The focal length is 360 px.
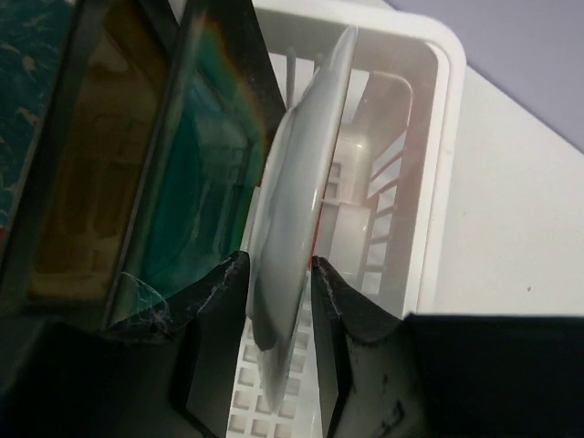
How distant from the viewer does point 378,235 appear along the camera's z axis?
0.843 feet

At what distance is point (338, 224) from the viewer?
30.0 cm

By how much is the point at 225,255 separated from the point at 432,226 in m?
0.15

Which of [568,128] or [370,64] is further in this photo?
[568,128]

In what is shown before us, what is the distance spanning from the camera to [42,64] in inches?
9.00

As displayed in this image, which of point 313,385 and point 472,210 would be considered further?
point 472,210

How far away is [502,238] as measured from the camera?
33.8 centimetres

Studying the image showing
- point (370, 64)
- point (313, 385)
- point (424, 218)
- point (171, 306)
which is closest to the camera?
point (171, 306)

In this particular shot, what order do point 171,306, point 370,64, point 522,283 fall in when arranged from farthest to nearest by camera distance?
point 522,283, point 370,64, point 171,306

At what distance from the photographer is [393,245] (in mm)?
221

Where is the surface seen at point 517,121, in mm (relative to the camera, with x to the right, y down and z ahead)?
(226, -100, 355)

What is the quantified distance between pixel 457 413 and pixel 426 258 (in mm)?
172

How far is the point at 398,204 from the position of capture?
229 mm

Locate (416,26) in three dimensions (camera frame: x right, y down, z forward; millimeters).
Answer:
(73, -114, 207)

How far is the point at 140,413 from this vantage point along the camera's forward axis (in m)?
0.06

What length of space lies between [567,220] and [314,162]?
34.3 centimetres

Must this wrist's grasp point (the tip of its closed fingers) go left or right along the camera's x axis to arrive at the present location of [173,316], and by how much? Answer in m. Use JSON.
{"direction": "left", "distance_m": 0.021}

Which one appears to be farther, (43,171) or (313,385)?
(313,385)

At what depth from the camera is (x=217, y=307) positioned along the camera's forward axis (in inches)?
3.70

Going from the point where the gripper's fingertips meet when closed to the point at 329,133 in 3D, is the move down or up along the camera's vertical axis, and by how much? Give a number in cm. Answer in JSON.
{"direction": "up", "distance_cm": 4.5}

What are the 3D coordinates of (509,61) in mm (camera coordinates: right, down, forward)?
(208, -154, 339)

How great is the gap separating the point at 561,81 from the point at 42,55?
413mm

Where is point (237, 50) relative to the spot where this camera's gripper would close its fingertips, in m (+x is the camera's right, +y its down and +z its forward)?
(-0.024, -0.112, 0.048)

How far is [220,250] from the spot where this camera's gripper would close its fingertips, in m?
0.12

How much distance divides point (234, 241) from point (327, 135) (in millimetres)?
186

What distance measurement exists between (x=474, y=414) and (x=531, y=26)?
14.77 inches

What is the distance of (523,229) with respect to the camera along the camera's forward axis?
0.34 meters
